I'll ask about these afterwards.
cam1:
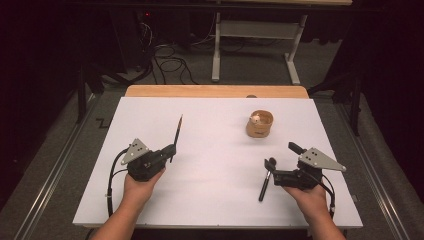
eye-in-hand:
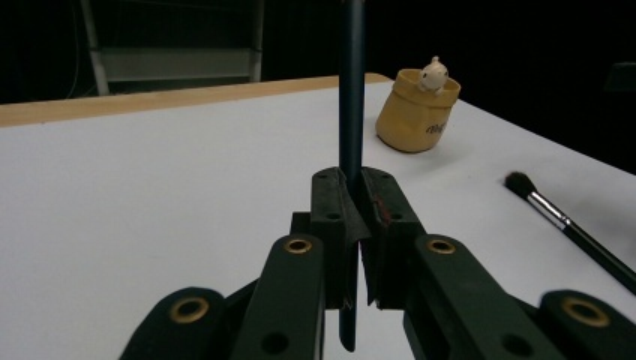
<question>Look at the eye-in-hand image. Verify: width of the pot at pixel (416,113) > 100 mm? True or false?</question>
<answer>False</answer>
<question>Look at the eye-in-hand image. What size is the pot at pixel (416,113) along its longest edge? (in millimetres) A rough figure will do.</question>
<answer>That's around 102 mm.</answer>
